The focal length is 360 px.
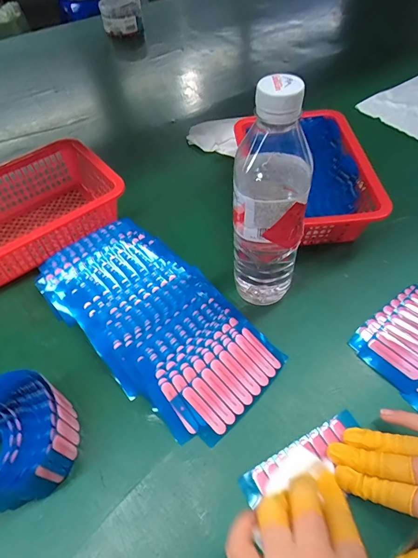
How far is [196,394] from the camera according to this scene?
12.72 inches

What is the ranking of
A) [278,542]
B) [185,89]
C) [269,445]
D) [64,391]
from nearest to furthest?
[278,542], [269,445], [64,391], [185,89]

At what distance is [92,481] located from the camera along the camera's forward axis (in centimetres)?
30.1

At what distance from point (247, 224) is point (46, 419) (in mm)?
227

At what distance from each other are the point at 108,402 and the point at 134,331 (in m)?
0.071

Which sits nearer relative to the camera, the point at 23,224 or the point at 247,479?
the point at 247,479

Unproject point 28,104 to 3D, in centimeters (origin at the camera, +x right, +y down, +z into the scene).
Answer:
(-35.8, -34.6, 70.7)

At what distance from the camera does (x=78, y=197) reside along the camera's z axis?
1.726 ft

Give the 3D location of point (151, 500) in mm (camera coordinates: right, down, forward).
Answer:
(-47, 182, 292)

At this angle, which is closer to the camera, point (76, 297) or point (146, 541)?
point (146, 541)

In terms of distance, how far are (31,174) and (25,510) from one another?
0.409 meters

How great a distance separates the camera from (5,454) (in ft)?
0.863

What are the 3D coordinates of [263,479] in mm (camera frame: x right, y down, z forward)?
(46, 168, 300)

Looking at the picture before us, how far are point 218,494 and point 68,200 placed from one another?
0.431m

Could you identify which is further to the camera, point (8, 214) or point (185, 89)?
point (185, 89)

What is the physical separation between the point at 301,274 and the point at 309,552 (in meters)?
0.273

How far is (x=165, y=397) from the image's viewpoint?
323 mm

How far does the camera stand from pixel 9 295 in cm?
41.9

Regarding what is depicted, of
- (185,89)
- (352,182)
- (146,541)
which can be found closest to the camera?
(146,541)

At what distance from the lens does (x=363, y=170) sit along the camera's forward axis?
1.454 feet

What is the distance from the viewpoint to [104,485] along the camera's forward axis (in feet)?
0.984

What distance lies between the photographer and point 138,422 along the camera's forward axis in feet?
1.082

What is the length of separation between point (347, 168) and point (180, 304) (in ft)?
0.919
